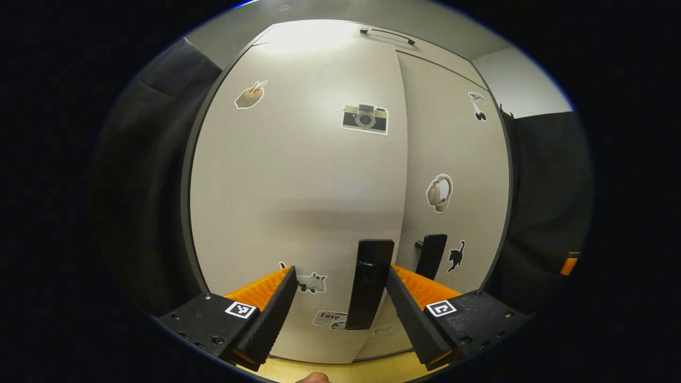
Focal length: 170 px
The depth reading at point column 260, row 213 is 0.166 m.
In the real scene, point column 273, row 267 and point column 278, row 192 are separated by 0.096 m, point to point.
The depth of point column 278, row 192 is 0.169 m.
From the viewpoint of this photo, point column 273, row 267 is 0.164 m away.
